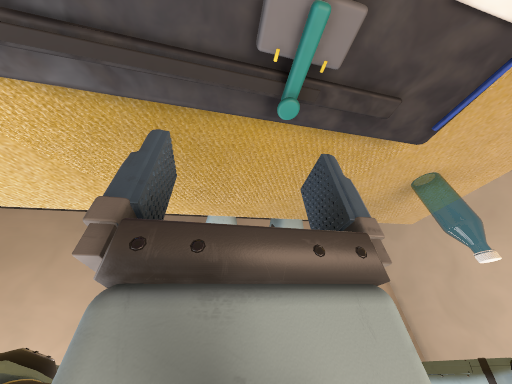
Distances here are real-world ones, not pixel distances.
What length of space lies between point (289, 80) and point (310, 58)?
0.028 metres

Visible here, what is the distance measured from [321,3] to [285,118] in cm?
10.5

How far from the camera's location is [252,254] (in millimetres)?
63

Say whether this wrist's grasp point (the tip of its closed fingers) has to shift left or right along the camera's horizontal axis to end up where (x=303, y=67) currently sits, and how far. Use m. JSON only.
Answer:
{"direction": "right", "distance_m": 0.057}

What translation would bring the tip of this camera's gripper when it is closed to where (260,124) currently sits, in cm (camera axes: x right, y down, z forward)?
(1.5, -10.4, 20.9)

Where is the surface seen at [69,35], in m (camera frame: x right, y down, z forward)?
(-0.181, -0.152, 0.181)

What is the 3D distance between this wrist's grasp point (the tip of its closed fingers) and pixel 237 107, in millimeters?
168

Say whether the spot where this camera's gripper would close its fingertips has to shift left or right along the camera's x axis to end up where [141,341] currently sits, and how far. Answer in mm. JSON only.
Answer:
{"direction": "left", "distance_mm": 20}

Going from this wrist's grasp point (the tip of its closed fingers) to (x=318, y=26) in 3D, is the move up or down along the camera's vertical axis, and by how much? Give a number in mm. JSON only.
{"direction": "up", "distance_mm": 135}

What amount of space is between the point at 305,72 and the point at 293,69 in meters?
0.014

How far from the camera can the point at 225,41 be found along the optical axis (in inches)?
8.00

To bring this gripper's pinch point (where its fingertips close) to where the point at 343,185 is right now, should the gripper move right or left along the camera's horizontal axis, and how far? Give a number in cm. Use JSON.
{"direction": "right", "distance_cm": 5.6}

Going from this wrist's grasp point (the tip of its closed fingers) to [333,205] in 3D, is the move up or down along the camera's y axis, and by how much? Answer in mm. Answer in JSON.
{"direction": "down", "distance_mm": 26}

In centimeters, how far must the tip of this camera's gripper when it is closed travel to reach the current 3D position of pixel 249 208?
44.0

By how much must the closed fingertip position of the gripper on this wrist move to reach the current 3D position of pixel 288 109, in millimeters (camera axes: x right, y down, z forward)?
(46, -82, 98)

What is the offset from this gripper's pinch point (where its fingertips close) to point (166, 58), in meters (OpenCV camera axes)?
(-0.088, -0.122, 0.067)

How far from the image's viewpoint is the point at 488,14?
0.202 metres

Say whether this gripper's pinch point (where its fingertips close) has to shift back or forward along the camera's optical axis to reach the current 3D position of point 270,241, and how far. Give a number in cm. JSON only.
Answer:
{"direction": "back", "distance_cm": 6.3}

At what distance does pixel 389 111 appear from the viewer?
27.3 cm

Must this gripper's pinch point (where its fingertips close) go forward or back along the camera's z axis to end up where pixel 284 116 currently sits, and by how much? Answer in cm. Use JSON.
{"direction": "forward", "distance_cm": 10.5}
